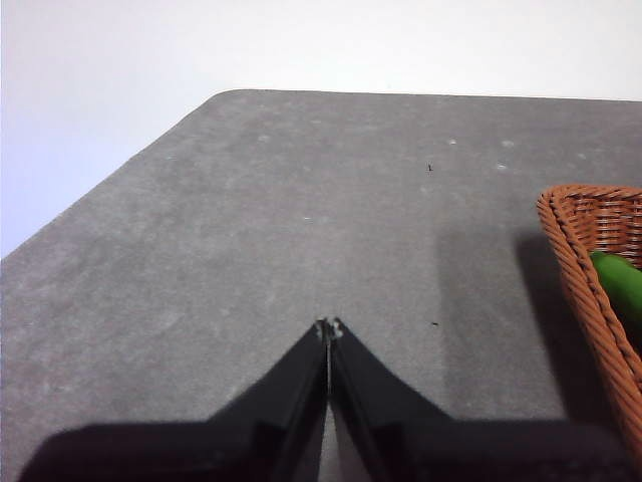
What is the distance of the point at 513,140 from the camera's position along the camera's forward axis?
22.16 inches

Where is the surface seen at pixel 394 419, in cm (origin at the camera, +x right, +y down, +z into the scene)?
(1.1, 3.0, 7.8)

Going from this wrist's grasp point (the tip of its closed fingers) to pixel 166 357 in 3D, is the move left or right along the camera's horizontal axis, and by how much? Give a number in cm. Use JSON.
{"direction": "left", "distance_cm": 9.8}

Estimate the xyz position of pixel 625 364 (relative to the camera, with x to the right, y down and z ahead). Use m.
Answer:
(0.123, 0.051, 0.190)

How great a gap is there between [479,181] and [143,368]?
0.357 metres

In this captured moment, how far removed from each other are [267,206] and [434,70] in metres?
0.408

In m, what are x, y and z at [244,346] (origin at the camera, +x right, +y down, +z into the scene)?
(-0.052, 0.065, 0.281)

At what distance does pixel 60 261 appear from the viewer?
14.10 inches

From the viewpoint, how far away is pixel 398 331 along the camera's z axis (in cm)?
29.2

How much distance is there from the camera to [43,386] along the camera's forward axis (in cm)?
25.8

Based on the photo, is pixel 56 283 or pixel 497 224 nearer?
pixel 56 283

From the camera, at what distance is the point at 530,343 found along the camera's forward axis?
28.2 cm

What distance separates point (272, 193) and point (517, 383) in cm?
28.3

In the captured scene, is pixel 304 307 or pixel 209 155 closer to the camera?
pixel 304 307

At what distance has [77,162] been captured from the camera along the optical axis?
0.848 m

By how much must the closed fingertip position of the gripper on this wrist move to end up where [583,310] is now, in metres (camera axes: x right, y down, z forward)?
(0.124, 0.007, 0.091)

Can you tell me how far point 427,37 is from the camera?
0.672 metres

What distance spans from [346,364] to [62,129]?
0.902 m

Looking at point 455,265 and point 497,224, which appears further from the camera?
point 497,224

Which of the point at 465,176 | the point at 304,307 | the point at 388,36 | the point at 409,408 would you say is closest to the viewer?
the point at 409,408

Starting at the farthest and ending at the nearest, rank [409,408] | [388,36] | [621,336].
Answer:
[388,36] → [621,336] → [409,408]

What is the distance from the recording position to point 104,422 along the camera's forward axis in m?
0.237

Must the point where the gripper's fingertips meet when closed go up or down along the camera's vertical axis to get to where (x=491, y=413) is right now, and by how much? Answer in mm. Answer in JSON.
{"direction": "down", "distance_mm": 64}

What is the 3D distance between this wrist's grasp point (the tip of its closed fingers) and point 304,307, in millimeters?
181

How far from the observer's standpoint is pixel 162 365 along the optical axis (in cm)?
27.0

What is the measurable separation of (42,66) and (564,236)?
86.1 cm

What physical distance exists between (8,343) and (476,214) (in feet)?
1.211
